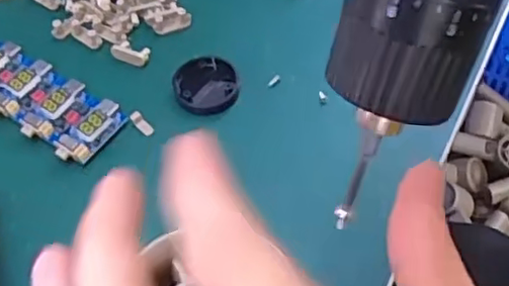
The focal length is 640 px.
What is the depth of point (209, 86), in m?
0.299
